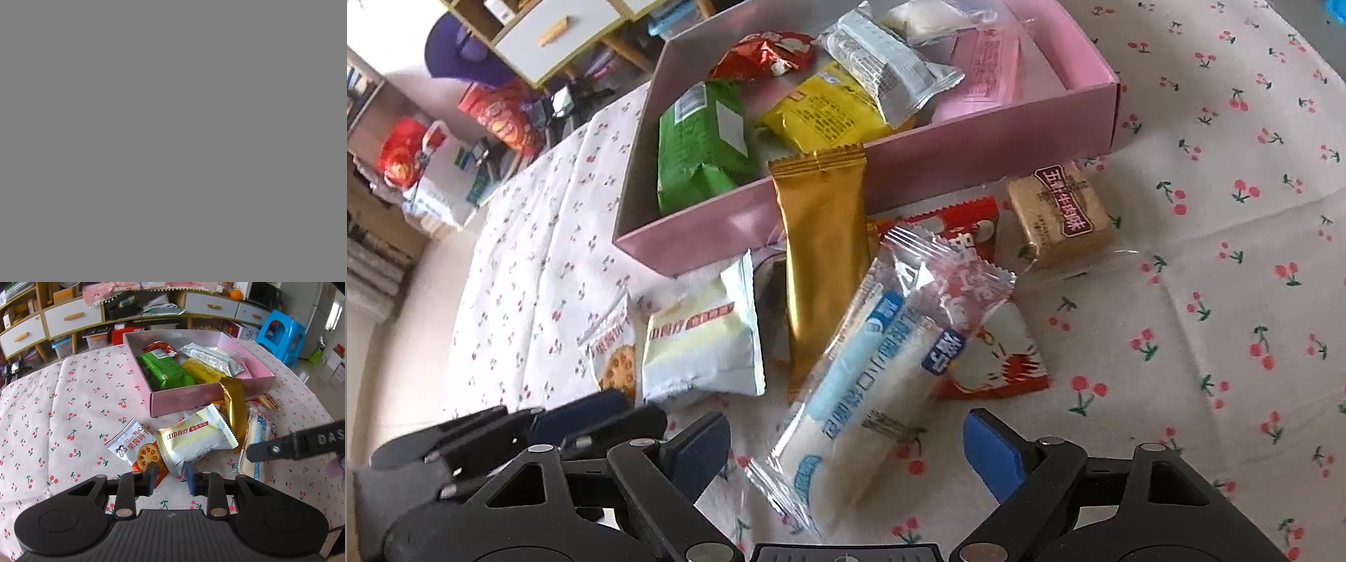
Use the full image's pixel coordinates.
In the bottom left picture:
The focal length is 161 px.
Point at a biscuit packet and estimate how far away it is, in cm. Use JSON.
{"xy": [134, 447], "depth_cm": 17.5}
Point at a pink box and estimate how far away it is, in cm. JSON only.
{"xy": [193, 399], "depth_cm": 21.1}
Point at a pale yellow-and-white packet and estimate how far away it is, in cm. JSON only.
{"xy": [193, 440], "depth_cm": 17.3}
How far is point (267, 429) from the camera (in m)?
0.187
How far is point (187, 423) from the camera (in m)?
0.187
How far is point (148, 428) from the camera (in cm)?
20.0
